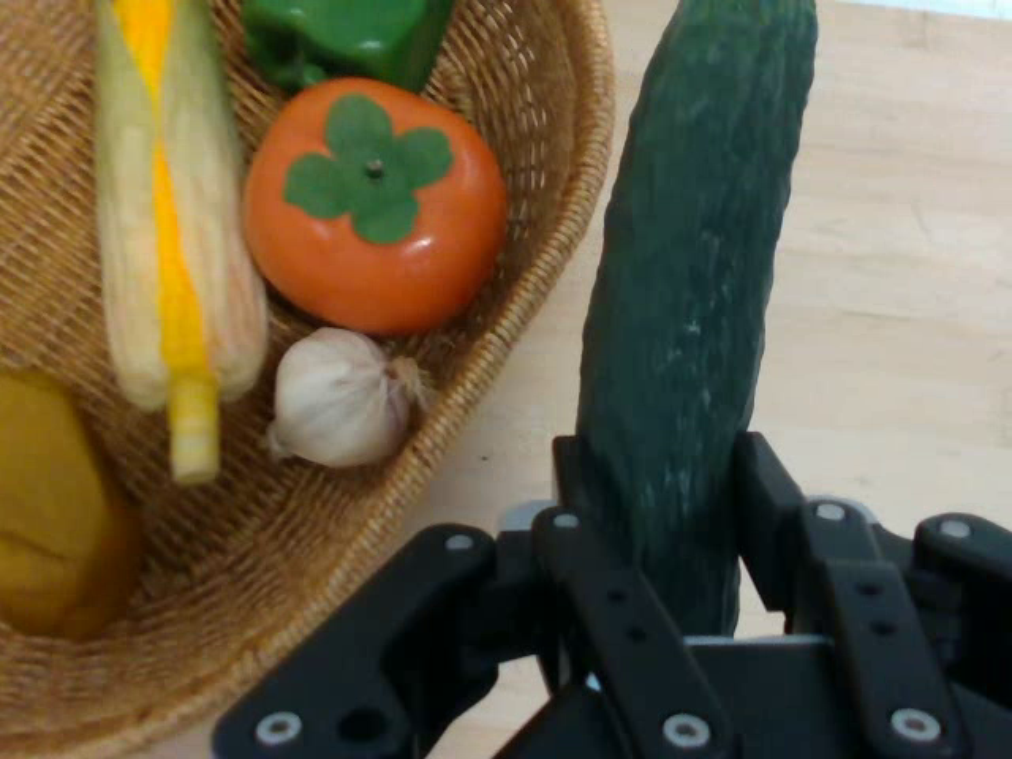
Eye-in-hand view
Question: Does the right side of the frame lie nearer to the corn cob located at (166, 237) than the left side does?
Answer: No.

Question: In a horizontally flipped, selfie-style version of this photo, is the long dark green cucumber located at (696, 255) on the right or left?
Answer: Left.

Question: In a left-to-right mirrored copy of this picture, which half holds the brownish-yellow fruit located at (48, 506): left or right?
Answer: Right.

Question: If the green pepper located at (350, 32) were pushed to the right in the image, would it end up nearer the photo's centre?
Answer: Yes.

